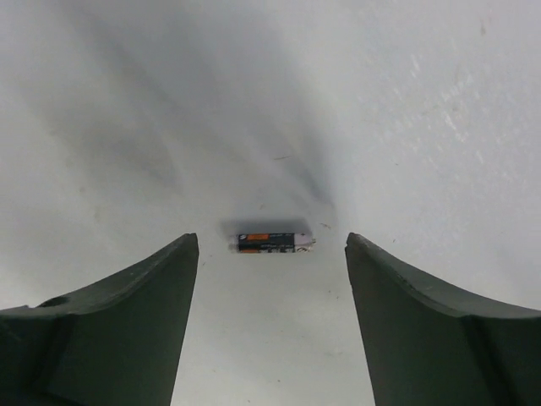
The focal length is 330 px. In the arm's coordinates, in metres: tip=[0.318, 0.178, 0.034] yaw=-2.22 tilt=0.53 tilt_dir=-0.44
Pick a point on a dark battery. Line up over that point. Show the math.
Dark battery: pixel (275, 243)
Where the gripper would land: (276, 225)
Offset right in the picture ≈ 0.000 m
Offset up in the picture ≈ -0.006 m
Picture right, in the arm's axes = (cos(yaw), sin(yaw)) = (cos(-2.22), sin(-2.22)) = (-0.605, -0.797)
Picture up, in the arm's axes = (-sin(yaw), cos(yaw)) = (0.797, -0.605)
Move = offset right * picture right + offset up * picture up = 0.000 * (-0.605, -0.797) + (-0.006) * (0.797, -0.605) = (-0.005, 0.004) m
Goal = tip + move = (0.318, 0.178) + (-0.005, 0.004) = (0.313, 0.182) m
Distance to move = sqrt((-0.005)^2 + 0.004^2) = 0.006 m
Already lined up (within 0.02 m)? 0.006 < 0.02, so yes
